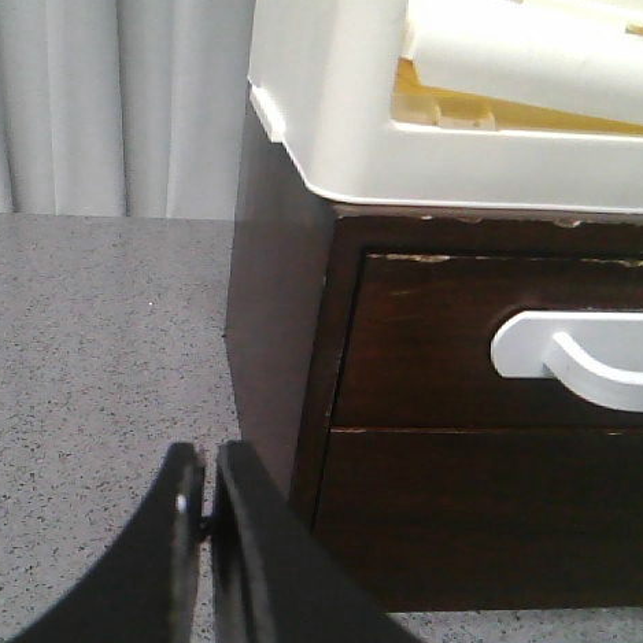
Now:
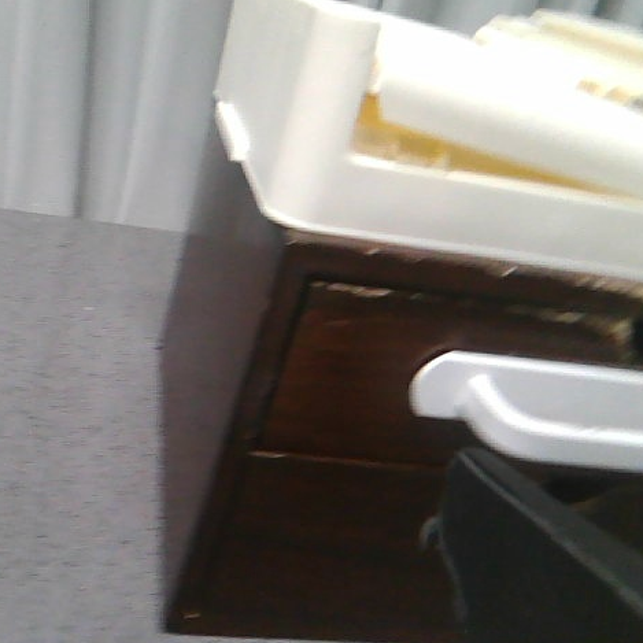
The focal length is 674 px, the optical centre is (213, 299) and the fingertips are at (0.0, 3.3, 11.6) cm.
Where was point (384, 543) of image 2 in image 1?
[483, 510]
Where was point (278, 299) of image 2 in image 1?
[336, 275]
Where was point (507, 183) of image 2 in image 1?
[564, 134]
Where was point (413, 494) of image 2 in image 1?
[507, 458]
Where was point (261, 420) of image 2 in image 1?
[333, 397]
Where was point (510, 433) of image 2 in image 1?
[608, 387]
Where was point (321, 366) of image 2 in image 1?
[390, 338]
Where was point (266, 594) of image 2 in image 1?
[369, 569]
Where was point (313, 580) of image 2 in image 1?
[414, 552]
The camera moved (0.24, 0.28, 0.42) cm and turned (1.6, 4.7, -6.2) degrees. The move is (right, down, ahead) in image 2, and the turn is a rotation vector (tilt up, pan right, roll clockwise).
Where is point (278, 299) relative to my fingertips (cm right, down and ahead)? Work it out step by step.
Same point in image 1: (336, 275)
Lens distortion: small
With the camera's turn undone = (336, 275) rotated by (-1.6, -4.7, 6.2) degrees = (280, 304)
Shift in y = 304 - 299 = 5 px, too small to triangulate
Depth by eye ≈ 25.2 cm
Right of the camera = (x - centre x) × depth / focal length = (278 - 213) × 25.2 / 674 = 2.4 cm
Down from the camera = (y - centre y) × depth / focal length = (299 - 299) × 25.2 / 674 = 0.0 cm
From the fingertips = (right, down, depth) - fingertips = (2.4, 0.0, 25.2) - (0.0, 3.3, 11.6) = (2.4, -3.3, 13.6) cm
Between the fingers? no
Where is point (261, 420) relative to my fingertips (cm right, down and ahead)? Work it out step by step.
Same point in image 1: (333, 397)
Lens distortion: small
With the camera's turn undone = (333, 397) rotated by (-1.6, -4.7, 6.2) degrees = (265, 425)
Shift in y = 425 - 420 = 5 px, too small to triangulate
Depth by eye ≈ 27.7 cm
Right of the camera = (x - centre x) × depth / focal length = (261 - 213) × 27.7 / 674 = 2.0 cm
Down from the camera = (y - centre y) × depth / focal length = (420 - 299) × 27.7 / 674 = 5.0 cm
From the fingertips = (right, down, depth) - fingertips = (2.0, 5.0, 27.7) - (0.0, 3.3, 11.6) = (2.0, 1.7, 16.1) cm
Between the fingers? no
